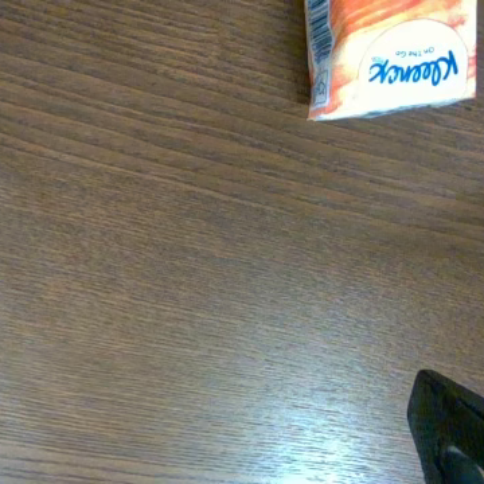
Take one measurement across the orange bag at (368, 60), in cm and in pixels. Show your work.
True size: about 5.3 cm
Endpoints: (309, 60), (475, 60)
Size in the image = 475 - 309 = 166 px
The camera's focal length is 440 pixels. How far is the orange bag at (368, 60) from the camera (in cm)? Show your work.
Depth = focal length * true size / size in the image = 440 * 5.3 / 166 = 14.0 cm
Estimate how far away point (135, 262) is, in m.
0.190
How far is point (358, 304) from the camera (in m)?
0.197
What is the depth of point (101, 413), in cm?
20.8
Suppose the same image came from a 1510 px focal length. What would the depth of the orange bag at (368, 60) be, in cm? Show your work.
Depth = focal length * true size / size in the image = 1510 * 5.3 / 166 = 48.2 cm
